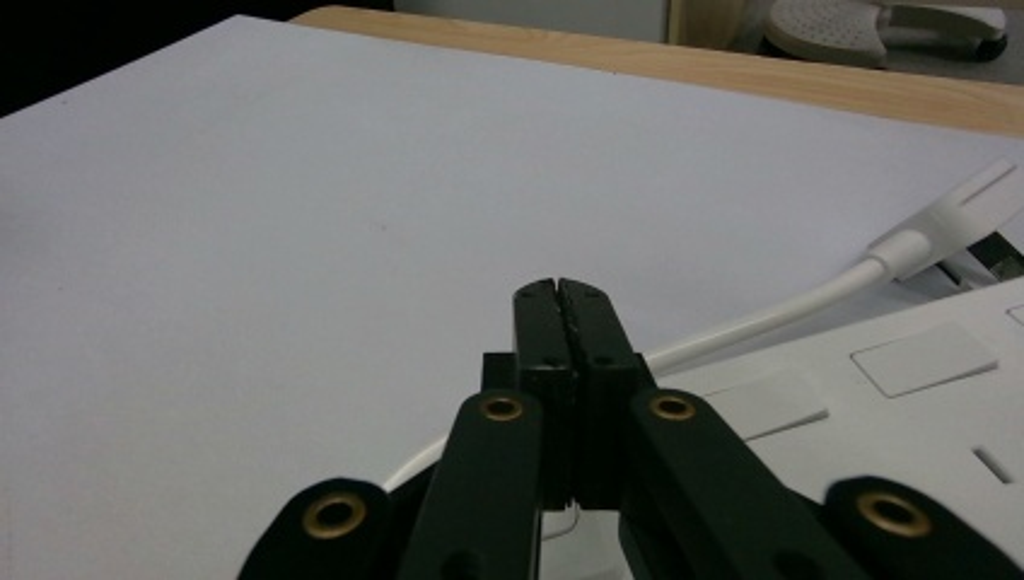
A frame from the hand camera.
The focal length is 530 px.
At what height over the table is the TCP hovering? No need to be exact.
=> About 55 mm.
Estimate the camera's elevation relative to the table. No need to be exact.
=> About 141 mm.
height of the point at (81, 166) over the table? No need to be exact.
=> About 0 mm.
